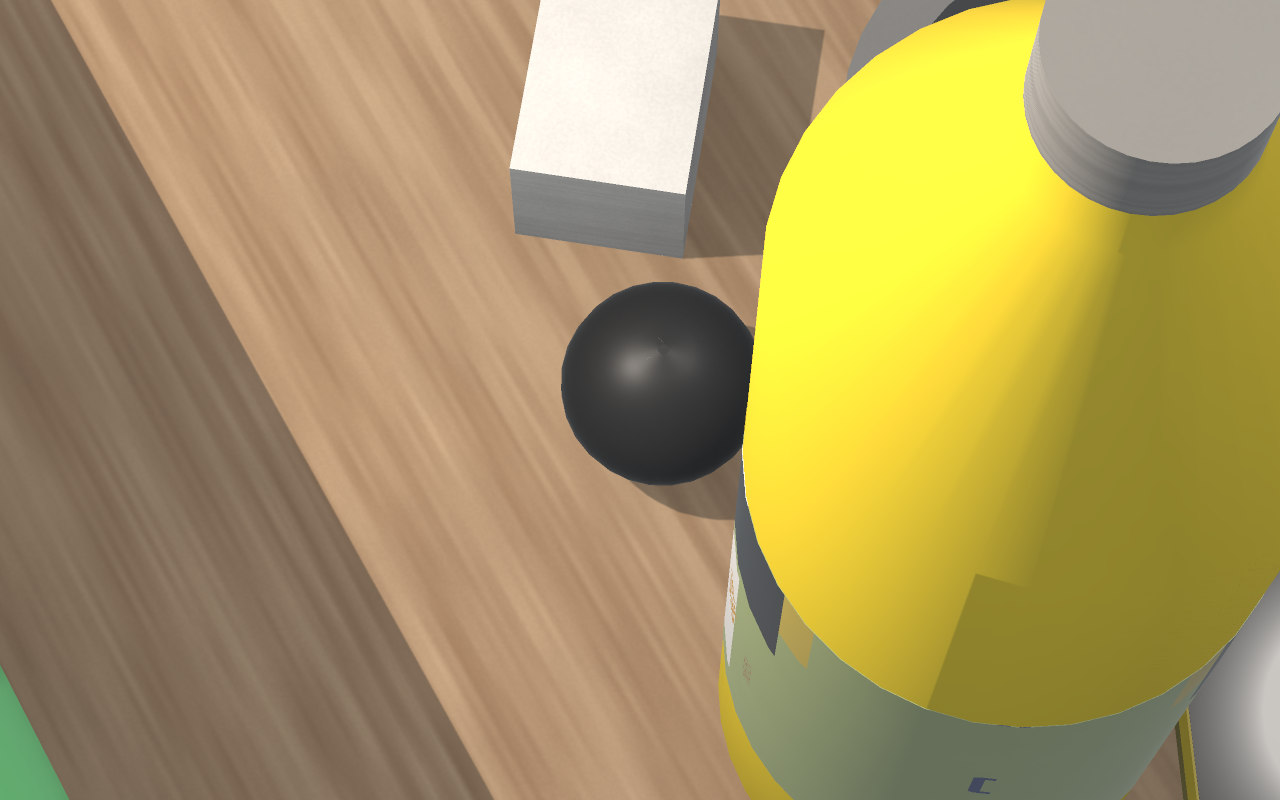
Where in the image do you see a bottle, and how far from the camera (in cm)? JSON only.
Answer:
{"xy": [1010, 406], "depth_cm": 42.2}

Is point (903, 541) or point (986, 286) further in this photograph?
point (903, 541)

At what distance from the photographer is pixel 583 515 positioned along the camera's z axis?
0.687 metres

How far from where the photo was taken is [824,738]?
56.8 centimetres

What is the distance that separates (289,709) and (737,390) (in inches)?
4.42

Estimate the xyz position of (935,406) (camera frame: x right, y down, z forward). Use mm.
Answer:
(38, 1, 428)

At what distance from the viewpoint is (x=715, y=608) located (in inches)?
26.81

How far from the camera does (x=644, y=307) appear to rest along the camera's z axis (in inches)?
26.02

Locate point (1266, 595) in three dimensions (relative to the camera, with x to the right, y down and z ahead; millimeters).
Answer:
(127, 40, 674)

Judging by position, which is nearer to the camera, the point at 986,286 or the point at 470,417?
the point at 986,286

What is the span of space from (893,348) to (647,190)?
248 millimetres

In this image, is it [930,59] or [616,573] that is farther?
[616,573]

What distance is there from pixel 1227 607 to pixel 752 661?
0.419 ft

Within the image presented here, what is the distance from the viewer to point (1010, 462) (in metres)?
0.427

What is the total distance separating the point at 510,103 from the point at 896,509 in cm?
29.3

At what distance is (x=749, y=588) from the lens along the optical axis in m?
0.553

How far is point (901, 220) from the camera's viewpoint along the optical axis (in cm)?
42.5

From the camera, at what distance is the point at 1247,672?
0.668m
